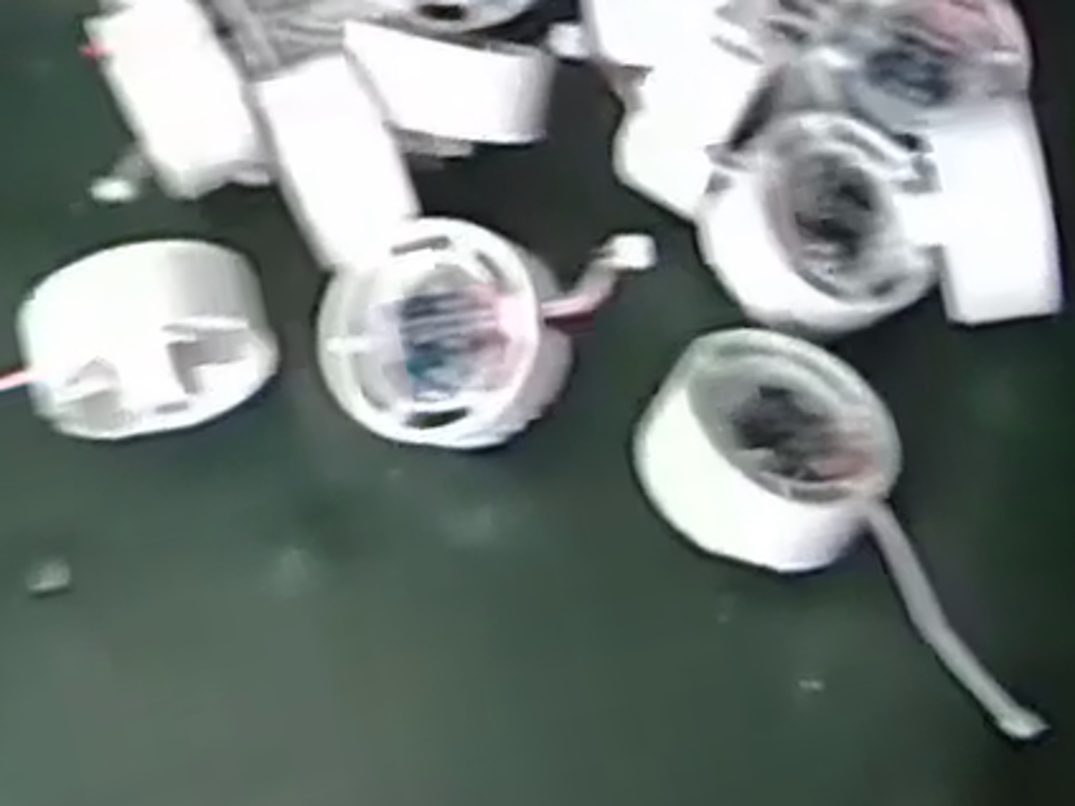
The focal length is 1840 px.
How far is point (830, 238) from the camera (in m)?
0.45
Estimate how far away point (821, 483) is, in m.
0.41
